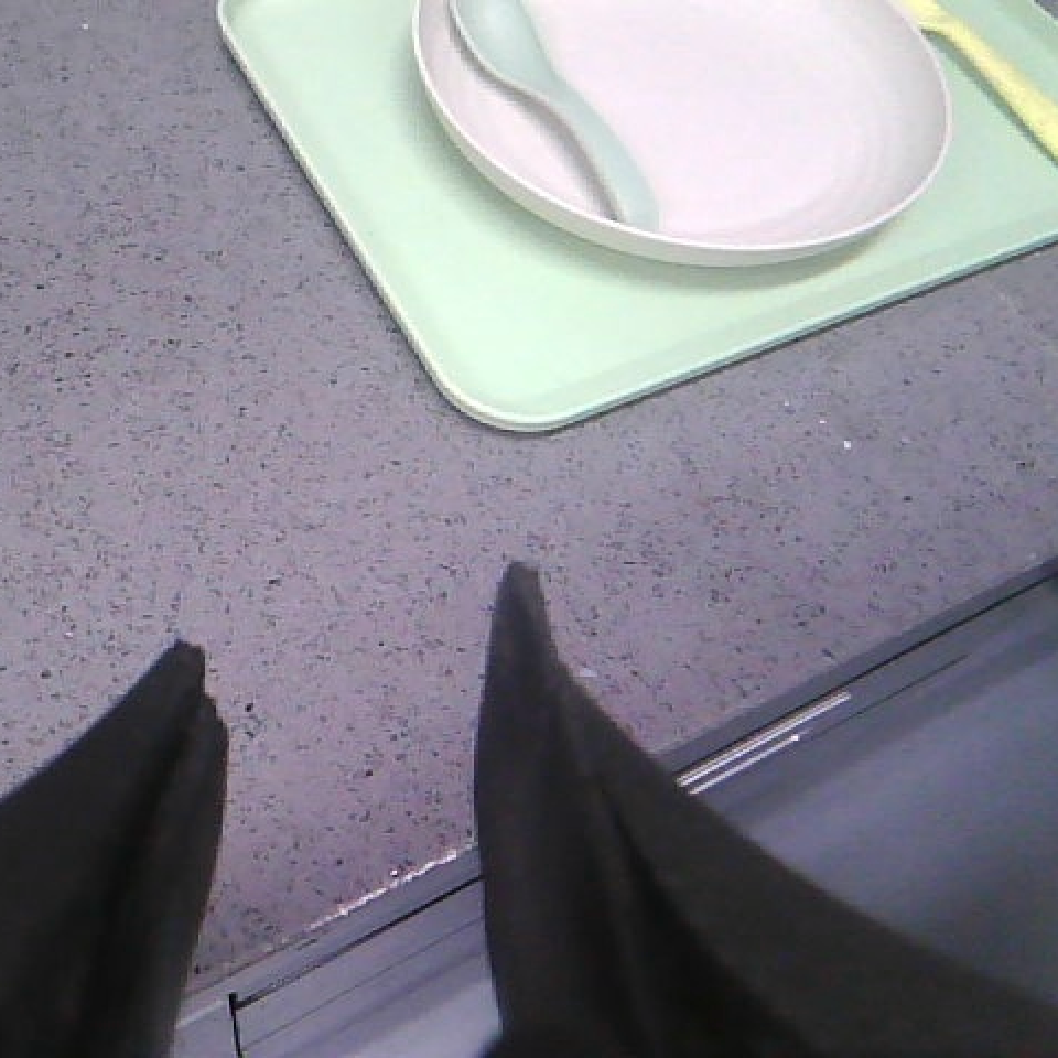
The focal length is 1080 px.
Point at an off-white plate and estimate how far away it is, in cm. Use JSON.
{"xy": [781, 122], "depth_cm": 47.6}
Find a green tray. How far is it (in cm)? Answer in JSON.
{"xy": [541, 329], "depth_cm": 40.3}
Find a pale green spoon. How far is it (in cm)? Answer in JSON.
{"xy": [527, 71], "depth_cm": 47.3}
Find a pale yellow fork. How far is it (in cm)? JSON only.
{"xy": [1037, 104], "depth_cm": 49.3}
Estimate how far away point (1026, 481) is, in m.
0.389
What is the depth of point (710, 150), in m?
0.462
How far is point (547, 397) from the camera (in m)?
0.386
